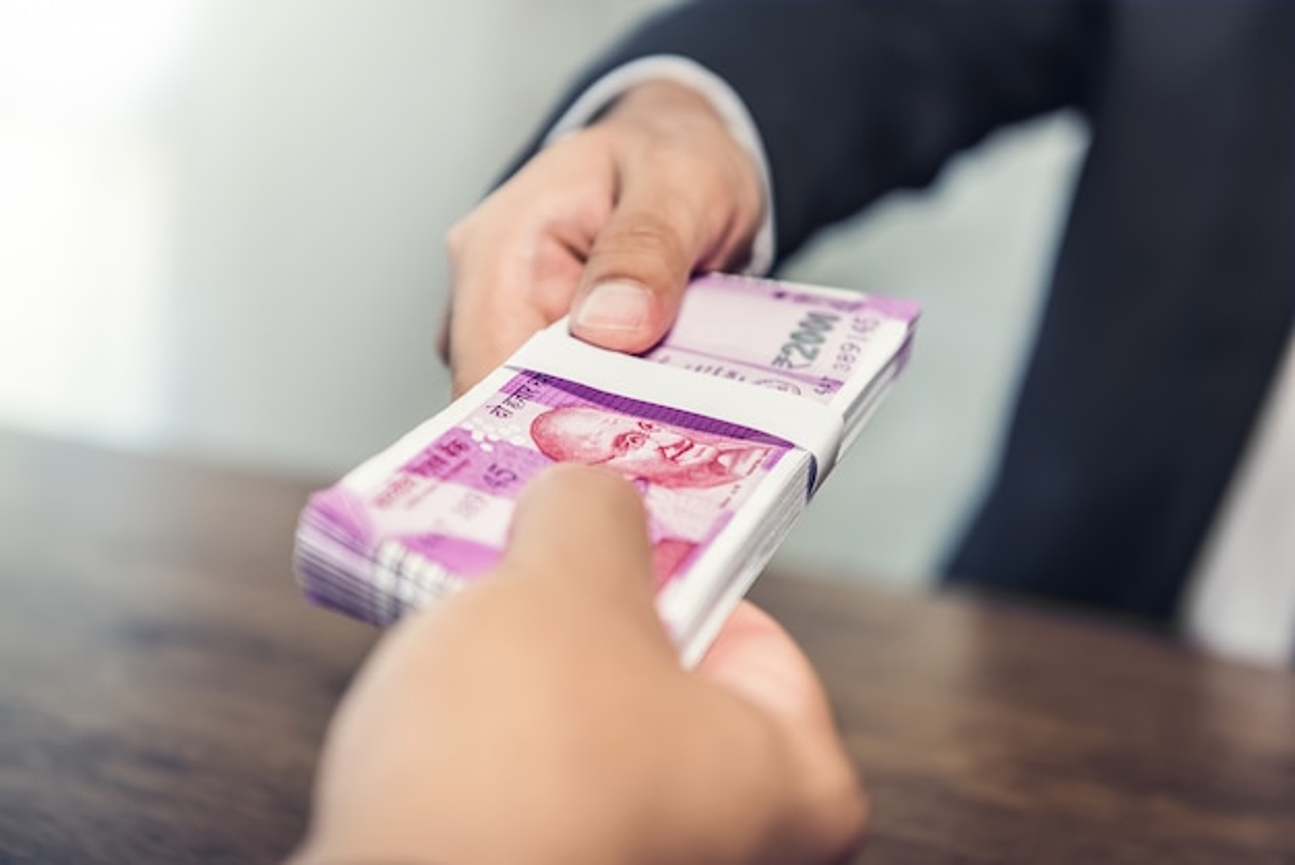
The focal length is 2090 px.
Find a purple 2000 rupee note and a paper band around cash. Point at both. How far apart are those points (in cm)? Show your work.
Purple 2000 rupee note: at (493, 468), depth ≈ 39.1 cm
Paper band around cash: at (687, 394), depth ≈ 43.1 cm
Offset across the image ≈ 4.0 cm
Depth offset = 43.1 − 39.1 = 4.0 cm
Total distance = √(offset across the image² + depth offset²) = √(4.0² + 4.0²) = 5.7 cm
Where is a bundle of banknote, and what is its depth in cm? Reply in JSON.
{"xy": [638, 423], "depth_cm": 41.9}
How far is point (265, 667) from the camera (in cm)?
58.0
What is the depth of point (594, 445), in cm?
40.9
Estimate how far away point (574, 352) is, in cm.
43.8
